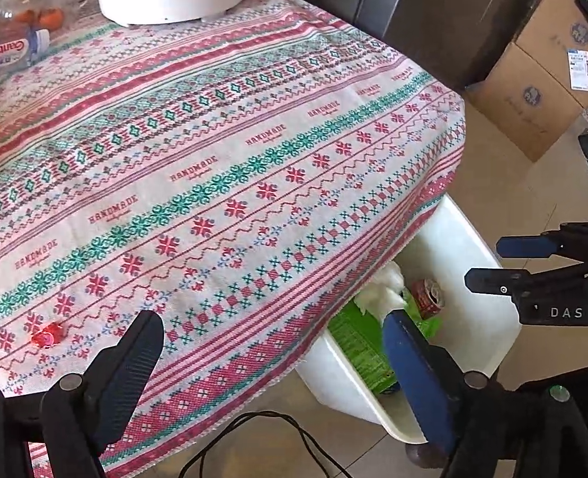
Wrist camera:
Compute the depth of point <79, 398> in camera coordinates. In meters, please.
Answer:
0.062
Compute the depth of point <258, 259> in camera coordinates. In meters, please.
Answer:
0.228
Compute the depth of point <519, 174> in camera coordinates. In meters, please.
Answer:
0.914
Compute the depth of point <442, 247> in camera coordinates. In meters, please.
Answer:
0.391
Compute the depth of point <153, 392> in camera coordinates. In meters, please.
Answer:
0.175
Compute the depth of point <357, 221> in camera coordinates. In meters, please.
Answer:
0.255
